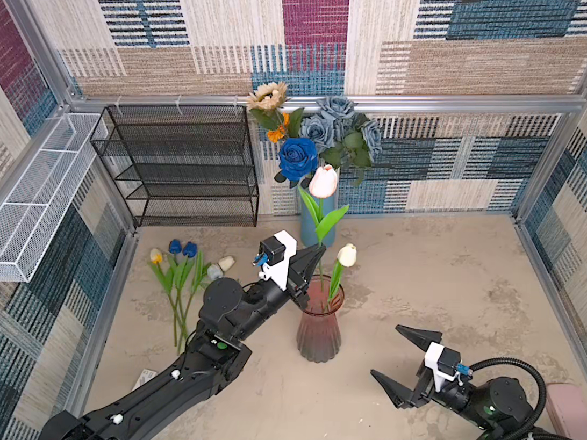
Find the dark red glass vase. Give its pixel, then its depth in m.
(318, 339), 0.999 m
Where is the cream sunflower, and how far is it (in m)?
(264, 102), 0.868 m
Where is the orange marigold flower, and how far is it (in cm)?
(277, 136), 96.0 cm
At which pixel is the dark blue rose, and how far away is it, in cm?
(299, 157), 71.7 cm
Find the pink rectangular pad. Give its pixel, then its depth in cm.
(571, 413), 84.1 cm
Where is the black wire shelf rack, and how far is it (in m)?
(172, 165), 1.128 m
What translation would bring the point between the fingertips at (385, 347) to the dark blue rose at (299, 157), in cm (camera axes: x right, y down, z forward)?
-15.3, -33.8, -1.0
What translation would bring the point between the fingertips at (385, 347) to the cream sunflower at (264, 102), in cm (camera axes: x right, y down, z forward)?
-23.1, -49.2, 14.1
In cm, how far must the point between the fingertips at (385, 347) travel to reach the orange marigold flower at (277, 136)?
54.6
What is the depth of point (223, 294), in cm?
57.4
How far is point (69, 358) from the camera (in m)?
0.940
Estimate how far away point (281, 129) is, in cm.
94.7
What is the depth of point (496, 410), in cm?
60.5
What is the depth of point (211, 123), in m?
1.023
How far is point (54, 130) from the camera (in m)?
0.872
